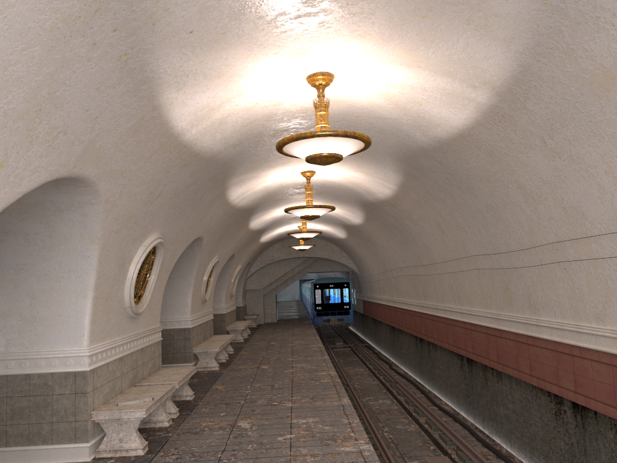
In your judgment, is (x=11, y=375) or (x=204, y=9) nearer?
(x=204, y=9)

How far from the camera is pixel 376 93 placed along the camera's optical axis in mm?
6108

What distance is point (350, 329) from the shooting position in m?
31.7

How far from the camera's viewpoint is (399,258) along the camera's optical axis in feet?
48.7

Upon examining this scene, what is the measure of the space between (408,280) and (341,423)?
8262 millimetres

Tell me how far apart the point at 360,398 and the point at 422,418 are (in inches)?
94.3

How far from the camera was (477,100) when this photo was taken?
5.39 meters

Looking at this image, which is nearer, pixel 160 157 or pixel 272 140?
pixel 160 157

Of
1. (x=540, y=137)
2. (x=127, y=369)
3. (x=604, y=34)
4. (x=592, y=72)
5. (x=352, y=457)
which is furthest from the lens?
(x=127, y=369)

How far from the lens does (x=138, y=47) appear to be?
12.7ft

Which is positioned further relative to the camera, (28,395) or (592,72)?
(28,395)

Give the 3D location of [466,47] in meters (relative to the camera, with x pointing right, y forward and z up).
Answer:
(1.35, 4.58, 1.58)

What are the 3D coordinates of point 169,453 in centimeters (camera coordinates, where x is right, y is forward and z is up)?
(-156, 600, -249)

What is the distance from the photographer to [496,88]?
16.4 ft

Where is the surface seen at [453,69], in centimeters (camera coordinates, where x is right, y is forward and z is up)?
(137, 503, 152)

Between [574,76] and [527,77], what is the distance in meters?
0.45

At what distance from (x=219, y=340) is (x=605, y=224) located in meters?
10.1

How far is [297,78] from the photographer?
18.6ft

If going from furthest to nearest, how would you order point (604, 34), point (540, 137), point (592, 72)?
point (540, 137) > point (592, 72) > point (604, 34)

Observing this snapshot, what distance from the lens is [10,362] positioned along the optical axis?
595cm

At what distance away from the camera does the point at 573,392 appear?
20.7 ft

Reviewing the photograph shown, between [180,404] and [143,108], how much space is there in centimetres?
549

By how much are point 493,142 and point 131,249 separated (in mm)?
4643
